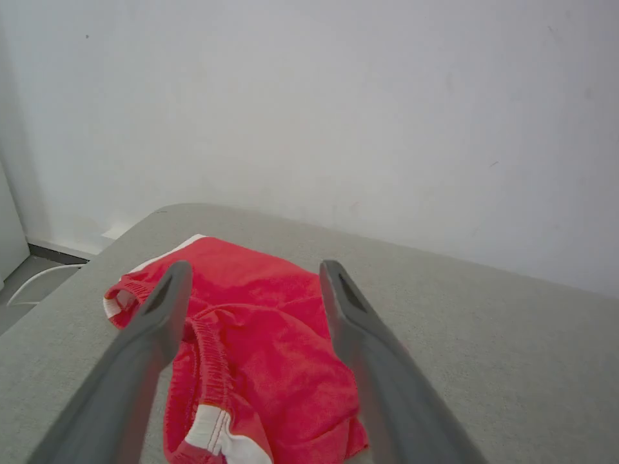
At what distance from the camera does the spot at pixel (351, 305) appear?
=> 8.9 centimetres
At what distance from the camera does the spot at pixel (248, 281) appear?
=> 30.8 centimetres
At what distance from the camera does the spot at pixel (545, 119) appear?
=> 53.4 centimetres
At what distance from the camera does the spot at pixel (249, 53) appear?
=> 53.0 centimetres
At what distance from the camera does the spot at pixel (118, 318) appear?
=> 26.5 centimetres
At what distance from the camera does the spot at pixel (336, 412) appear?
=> 21.7 centimetres
